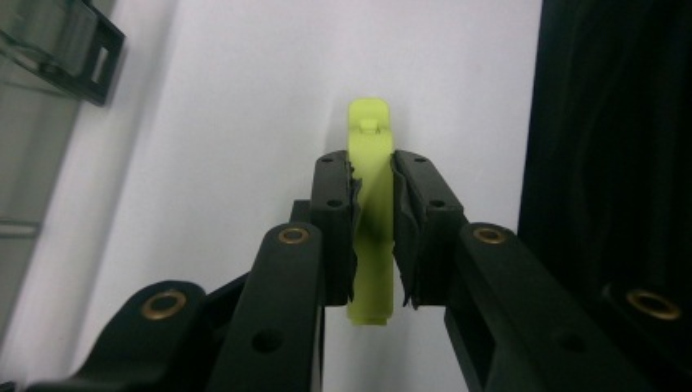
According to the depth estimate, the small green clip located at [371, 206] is 3.9 inches from the camera.
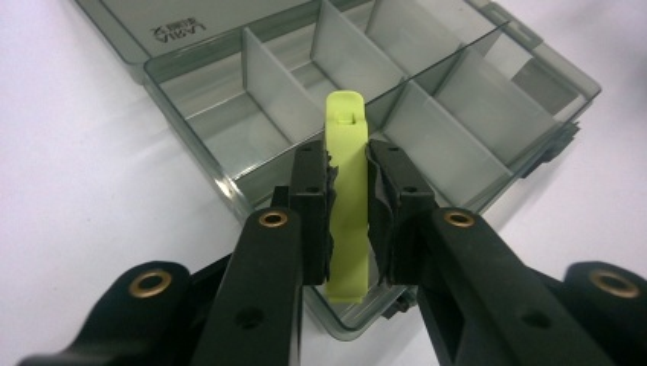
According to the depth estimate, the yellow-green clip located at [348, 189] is 3.9 inches from the camera.
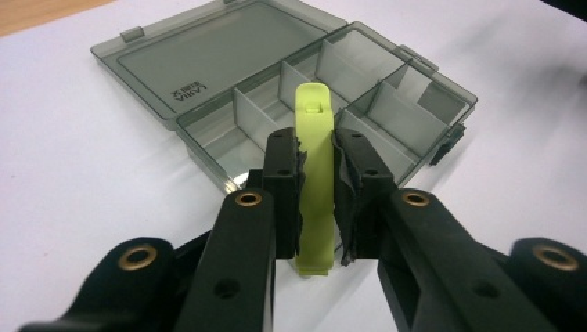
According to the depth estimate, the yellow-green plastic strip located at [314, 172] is 3.8 inches from the camera.
